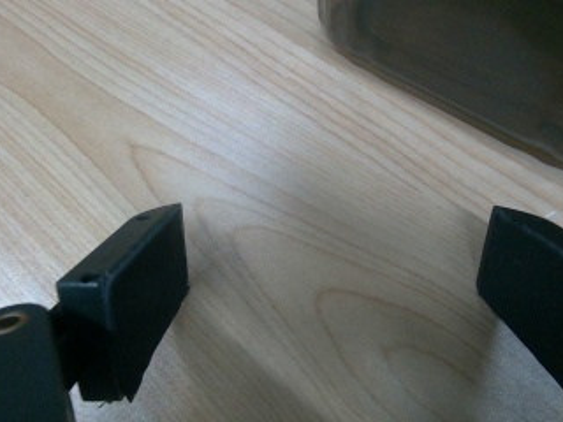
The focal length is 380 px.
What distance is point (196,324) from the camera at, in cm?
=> Estimated at 9.8 cm.
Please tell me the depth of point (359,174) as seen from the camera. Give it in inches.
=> It's about 4.6 in away.
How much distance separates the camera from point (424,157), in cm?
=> Approximately 12.0 cm.
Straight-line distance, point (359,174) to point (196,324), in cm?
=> Straight line: 6.4 cm.
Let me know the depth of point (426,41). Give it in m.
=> Roughly 0.117 m.
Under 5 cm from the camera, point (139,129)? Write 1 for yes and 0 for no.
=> 0
